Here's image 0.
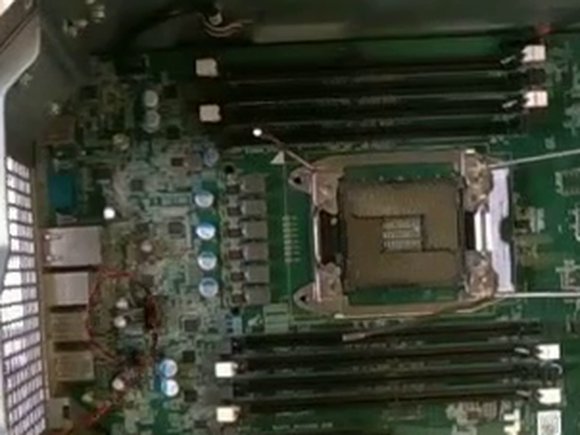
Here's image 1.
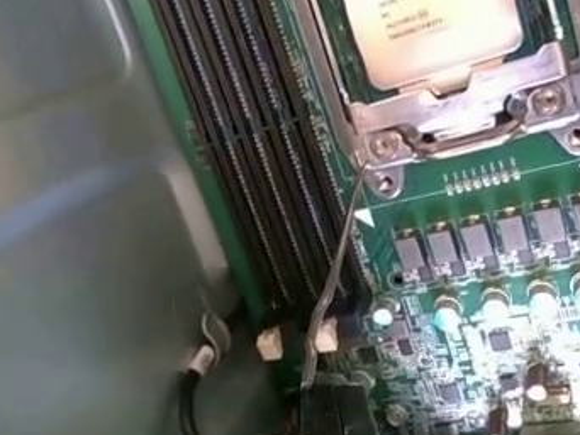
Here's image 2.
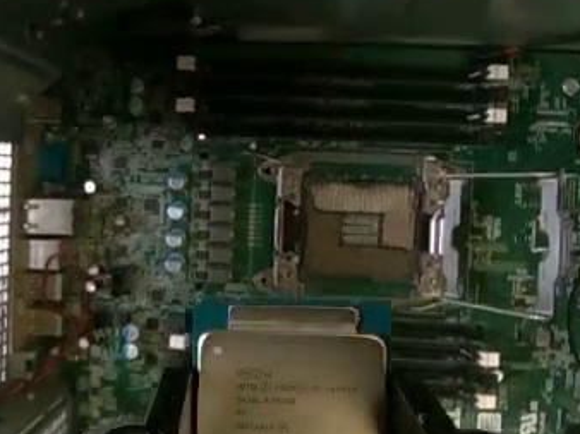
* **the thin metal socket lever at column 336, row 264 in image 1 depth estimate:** 216 mm
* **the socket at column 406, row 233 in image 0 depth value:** 364 mm
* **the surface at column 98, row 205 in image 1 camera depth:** 191 mm
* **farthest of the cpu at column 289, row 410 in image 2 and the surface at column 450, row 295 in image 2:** The surface at column 450, row 295 in image 2
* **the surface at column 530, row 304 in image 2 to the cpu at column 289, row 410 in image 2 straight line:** 241 mm
